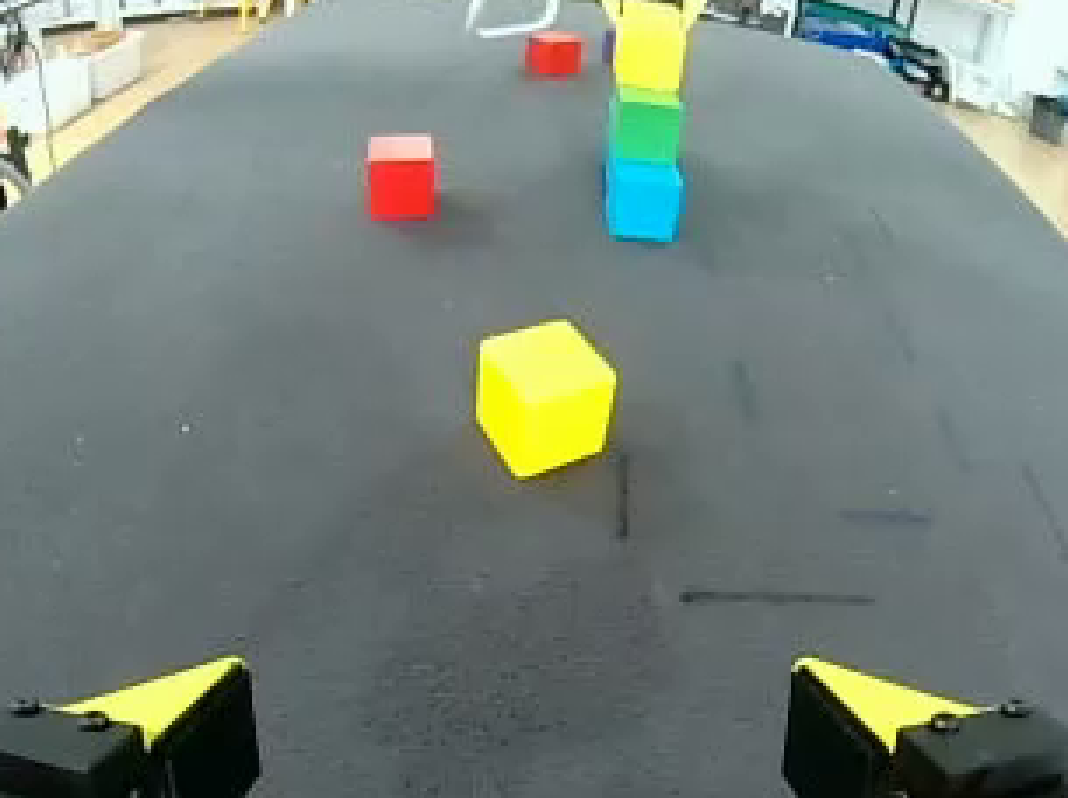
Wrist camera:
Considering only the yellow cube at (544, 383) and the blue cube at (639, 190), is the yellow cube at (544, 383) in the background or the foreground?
the foreground
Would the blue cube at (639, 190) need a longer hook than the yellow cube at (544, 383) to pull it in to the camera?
yes
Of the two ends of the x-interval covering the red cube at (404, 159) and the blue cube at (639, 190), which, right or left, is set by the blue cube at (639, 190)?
right
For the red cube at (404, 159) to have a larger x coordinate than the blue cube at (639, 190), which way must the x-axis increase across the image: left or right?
left
